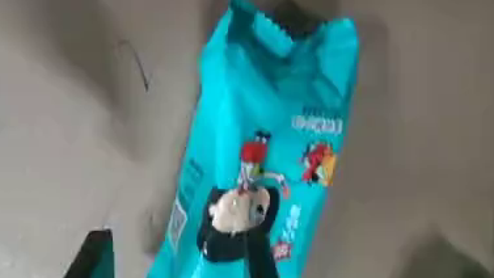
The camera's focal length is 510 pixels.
Operator: aligned with the teal-blue crinkly chip bag @ 254,197 within 2 inches?
[A] Yes
[B] No
Robot: [A]
